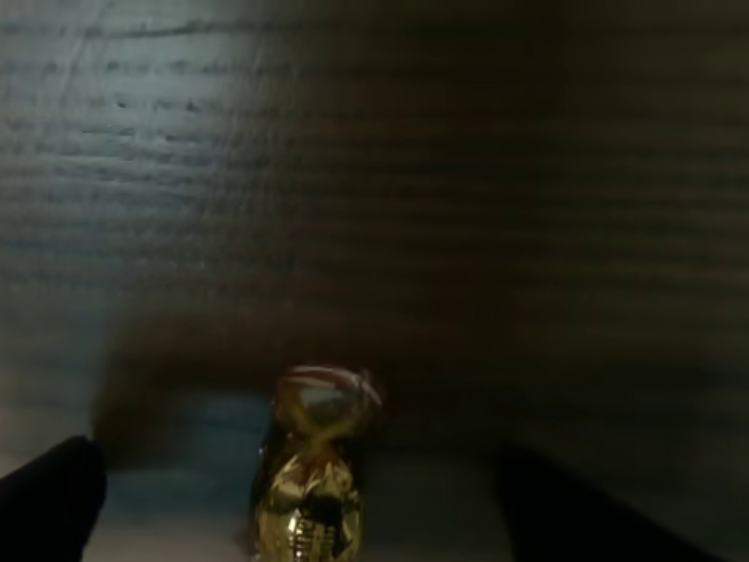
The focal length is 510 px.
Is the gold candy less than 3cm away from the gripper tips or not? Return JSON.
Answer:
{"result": true}
